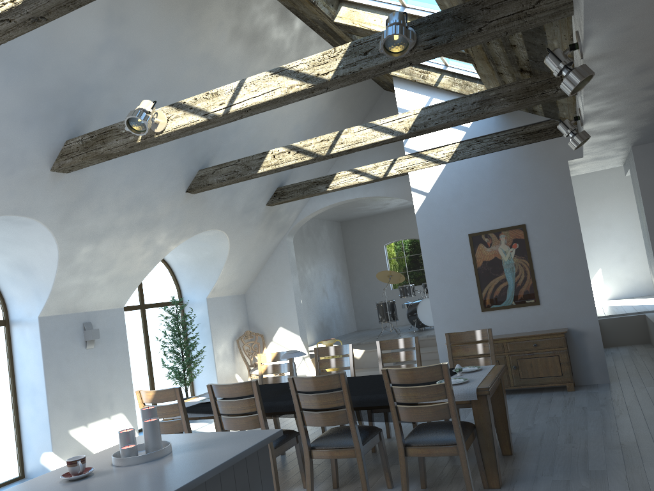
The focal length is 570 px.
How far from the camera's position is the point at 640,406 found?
18.6 ft

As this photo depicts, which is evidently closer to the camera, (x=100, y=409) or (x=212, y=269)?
(x=100, y=409)

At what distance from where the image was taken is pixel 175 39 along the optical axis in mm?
5427

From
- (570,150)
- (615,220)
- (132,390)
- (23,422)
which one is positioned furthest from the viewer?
(615,220)

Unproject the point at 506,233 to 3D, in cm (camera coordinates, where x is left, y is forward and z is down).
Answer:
(-234, 739, -15)

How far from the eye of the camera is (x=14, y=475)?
6497mm

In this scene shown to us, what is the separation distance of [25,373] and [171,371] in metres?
2.78

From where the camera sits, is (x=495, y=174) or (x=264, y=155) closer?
(x=264, y=155)

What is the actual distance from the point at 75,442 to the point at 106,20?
476 centimetres

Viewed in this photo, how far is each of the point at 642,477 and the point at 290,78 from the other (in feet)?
12.4

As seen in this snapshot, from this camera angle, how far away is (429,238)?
25.6 ft

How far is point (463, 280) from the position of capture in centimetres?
761

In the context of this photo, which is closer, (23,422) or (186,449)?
(186,449)

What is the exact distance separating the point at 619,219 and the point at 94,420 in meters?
11.3

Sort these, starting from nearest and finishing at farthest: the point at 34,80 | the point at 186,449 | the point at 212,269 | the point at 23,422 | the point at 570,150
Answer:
1. the point at 186,449
2. the point at 34,80
3. the point at 23,422
4. the point at 570,150
5. the point at 212,269

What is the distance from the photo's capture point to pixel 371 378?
5264mm

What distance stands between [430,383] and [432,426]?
0.46 meters

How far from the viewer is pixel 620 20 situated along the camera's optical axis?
9.88 feet

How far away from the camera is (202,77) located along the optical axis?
6029mm

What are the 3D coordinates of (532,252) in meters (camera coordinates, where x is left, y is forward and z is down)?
(-2.63, 7.26, 0.09)

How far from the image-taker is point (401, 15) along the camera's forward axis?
3.73 m

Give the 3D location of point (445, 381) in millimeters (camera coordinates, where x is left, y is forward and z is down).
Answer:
(-786, 3756, 900)

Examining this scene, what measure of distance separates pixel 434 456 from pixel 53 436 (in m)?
4.69
